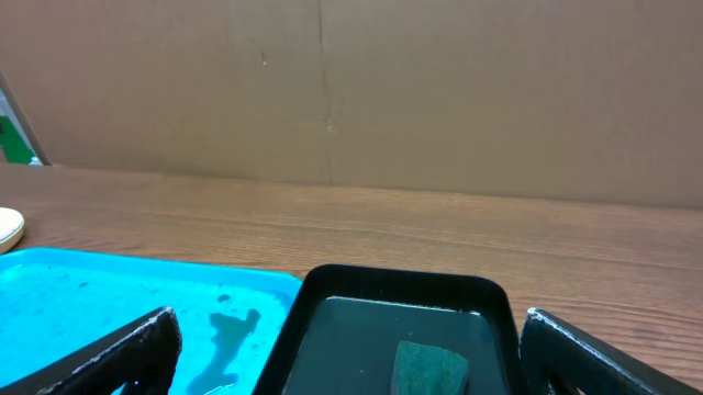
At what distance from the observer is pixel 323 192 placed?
63.1 centimetres

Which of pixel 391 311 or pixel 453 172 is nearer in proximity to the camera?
pixel 391 311

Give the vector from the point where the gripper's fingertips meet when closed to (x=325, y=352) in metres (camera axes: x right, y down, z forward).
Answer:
(-0.019, 0.101, 0.213)

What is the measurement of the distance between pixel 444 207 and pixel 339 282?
26.4cm

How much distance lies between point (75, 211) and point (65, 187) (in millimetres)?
152

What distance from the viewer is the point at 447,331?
324 millimetres

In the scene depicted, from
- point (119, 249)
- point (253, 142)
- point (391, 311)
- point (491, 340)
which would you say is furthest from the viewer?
point (253, 142)

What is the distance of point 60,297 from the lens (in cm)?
38.6

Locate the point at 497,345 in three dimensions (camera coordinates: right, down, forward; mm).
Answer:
(128, 128, 304)

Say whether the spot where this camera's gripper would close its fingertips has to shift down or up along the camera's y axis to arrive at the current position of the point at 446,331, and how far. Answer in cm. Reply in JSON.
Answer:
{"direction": "down", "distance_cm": 8.9}

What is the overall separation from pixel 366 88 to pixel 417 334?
382mm

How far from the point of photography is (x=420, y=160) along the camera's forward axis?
601 mm

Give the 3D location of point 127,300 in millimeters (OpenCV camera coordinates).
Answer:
(-236, 112, 379)

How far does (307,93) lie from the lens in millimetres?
590

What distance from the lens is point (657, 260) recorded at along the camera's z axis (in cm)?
42.0

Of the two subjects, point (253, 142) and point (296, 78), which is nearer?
point (296, 78)

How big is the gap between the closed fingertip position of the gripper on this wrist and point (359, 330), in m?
0.251

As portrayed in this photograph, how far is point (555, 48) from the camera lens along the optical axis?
1.571 feet

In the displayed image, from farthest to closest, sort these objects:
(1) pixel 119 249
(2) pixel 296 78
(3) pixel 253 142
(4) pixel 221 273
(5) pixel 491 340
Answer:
(3) pixel 253 142
(2) pixel 296 78
(1) pixel 119 249
(4) pixel 221 273
(5) pixel 491 340

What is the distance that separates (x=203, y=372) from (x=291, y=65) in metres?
0.455

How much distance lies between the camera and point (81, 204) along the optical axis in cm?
61.8

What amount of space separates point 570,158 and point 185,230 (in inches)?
23.31

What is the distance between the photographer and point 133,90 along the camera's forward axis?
2.229ft

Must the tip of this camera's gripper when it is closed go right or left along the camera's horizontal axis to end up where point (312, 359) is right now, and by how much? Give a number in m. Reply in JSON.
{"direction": "left", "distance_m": 0.030}

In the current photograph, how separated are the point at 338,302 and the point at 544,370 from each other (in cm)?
29.4

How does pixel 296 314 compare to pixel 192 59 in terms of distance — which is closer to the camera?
pixel 296 314

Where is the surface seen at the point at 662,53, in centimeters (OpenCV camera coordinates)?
(40.5, -18.4, 45.4)
